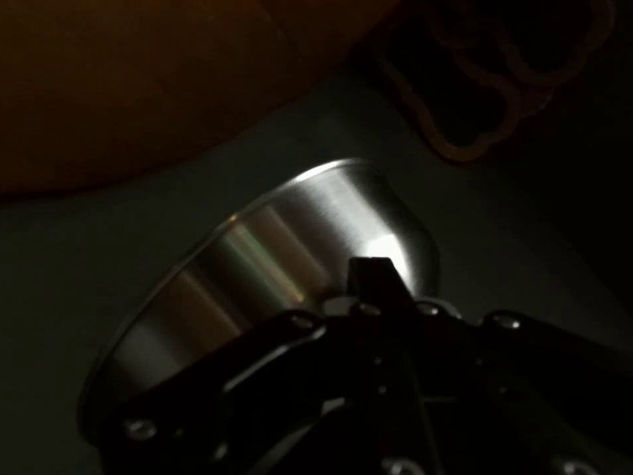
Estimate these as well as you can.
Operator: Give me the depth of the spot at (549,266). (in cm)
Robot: About 121.2 centimeters from the camera.
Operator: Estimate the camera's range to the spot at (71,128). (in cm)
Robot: The camera is 70.1 centimeters from the spot at (71,128).
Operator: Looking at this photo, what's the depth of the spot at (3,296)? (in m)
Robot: Somewhere near 0.687 meters.
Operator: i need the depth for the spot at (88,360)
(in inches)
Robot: 27.3 inches or so.
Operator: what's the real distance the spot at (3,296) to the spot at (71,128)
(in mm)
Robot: Around 270 millimeters.
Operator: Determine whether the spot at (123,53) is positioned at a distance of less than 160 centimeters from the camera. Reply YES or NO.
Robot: YES
